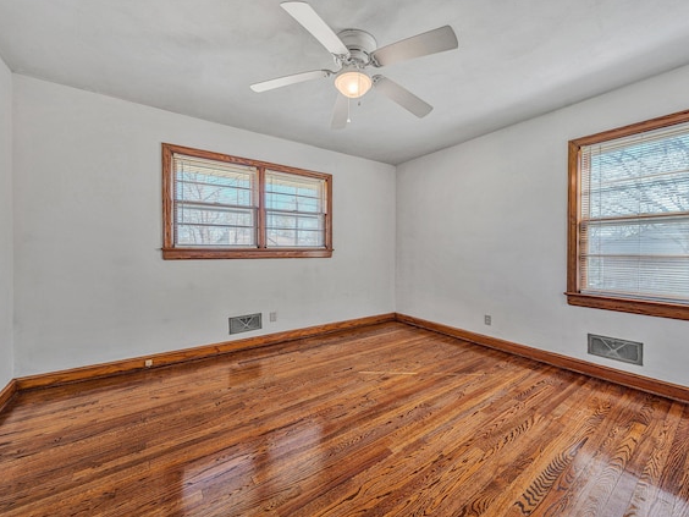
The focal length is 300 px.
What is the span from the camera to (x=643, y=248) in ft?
8.15

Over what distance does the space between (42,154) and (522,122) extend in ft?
15.1

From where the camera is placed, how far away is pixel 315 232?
4242 mm

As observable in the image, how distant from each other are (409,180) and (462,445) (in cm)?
377

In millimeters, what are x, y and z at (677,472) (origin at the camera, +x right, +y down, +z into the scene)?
(1756, 1126, 1520)

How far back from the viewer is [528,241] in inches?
127

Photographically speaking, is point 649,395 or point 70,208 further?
point 70,208

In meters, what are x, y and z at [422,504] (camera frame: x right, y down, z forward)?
(0.36, 1.14, 1.39)

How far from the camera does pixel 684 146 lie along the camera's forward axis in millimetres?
2249

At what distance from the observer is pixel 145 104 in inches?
119

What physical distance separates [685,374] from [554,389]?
926 millimetres

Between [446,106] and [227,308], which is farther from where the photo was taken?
[227,308]

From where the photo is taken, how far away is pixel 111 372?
9.53 feet

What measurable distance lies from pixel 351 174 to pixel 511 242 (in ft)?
7.88

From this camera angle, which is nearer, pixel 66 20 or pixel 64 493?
pixel 64 493

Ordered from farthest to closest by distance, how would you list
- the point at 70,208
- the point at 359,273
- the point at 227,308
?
the point at 359,273, the point at 227,308, the point at 70,208

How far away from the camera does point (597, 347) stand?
2683 mm

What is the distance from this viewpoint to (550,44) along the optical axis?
200 centimetres

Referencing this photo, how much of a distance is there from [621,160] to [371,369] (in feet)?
9.72

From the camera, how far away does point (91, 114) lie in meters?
2.81

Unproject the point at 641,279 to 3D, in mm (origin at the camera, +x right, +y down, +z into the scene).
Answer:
(2570, 179, 2494)

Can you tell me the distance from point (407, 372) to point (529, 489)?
1447mm

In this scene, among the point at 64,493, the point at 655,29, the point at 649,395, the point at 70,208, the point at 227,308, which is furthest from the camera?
the point at 227,308
